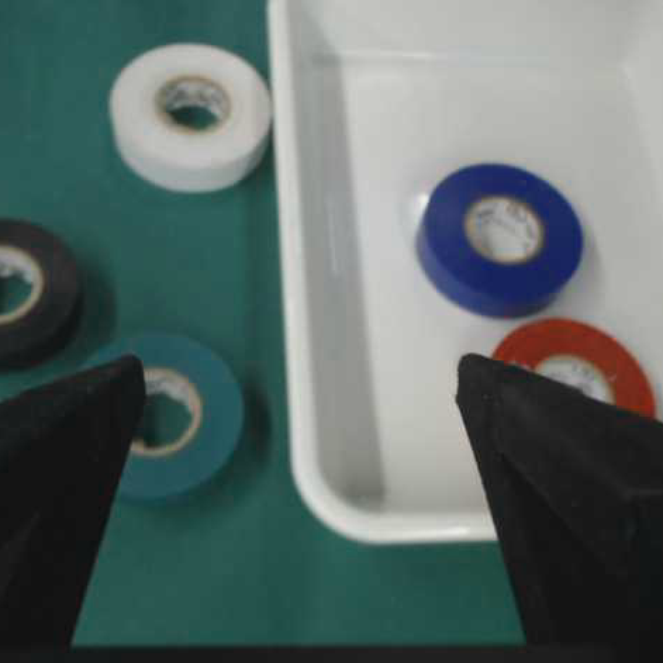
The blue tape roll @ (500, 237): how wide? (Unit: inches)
2.8 inches.
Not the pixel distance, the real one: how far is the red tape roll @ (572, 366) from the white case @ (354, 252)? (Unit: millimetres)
111 millimetres.
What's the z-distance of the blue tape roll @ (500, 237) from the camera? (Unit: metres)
0.428 metres.
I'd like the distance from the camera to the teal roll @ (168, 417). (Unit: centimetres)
37.9 centimetres.
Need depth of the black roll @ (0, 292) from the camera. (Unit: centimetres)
39.5 centimetres.
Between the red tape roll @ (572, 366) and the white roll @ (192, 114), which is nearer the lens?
The red tape roll.
